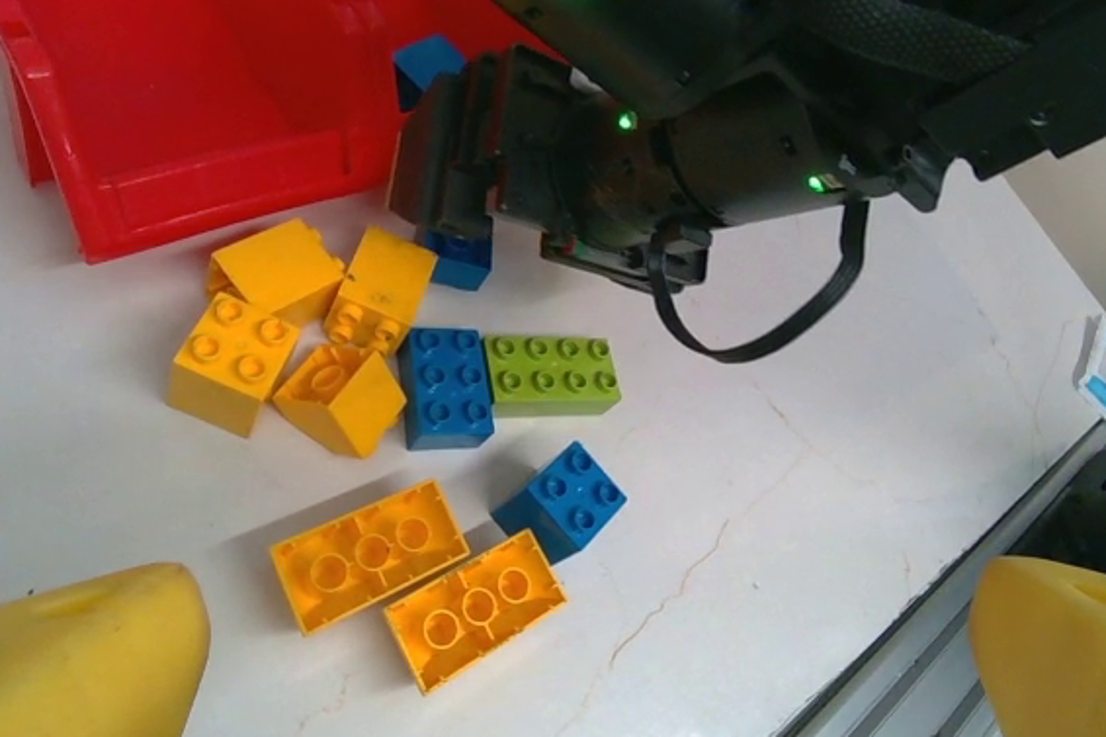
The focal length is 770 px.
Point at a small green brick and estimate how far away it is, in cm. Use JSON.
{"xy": [544, 376], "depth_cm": 33.7}
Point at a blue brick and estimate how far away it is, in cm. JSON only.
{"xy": [569, 501], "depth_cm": 29.5}
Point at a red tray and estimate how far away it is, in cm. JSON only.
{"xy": [192, 38], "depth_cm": 36.1}
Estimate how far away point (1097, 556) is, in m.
0.46
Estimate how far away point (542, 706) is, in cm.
28.9
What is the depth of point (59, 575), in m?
0.24
